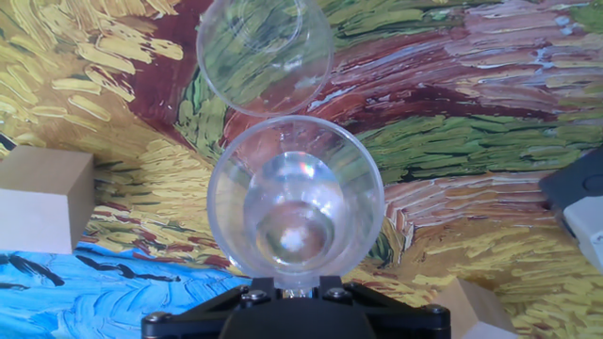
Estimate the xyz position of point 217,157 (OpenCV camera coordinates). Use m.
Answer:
(-0.076, -0.007, 0.370)

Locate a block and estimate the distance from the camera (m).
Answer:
(42, 197), 0.306 m

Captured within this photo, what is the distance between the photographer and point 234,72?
331 mm

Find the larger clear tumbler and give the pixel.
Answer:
(294, 203)

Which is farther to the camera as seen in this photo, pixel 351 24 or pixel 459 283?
pixel 459 283

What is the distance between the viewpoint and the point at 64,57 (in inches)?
12.40

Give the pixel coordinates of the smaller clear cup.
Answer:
(266,52)

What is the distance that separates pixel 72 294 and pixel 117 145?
19.1 centimetres

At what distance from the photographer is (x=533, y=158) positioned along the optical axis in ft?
1.32

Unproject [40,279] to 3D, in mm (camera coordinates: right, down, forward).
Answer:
(-264, 113, 426)

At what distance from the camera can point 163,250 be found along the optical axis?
1.342ft

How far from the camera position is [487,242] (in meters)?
0.45

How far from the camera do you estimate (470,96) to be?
1.186 ft

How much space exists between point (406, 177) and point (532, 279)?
0.22 meters

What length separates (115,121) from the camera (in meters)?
0.34

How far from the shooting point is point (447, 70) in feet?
1.14

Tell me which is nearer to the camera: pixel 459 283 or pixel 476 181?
pixel 476 181

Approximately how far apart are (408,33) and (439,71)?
0.142 feet

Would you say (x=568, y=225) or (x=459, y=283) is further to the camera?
(x=459, y=283)

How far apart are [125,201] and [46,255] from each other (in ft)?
0.34
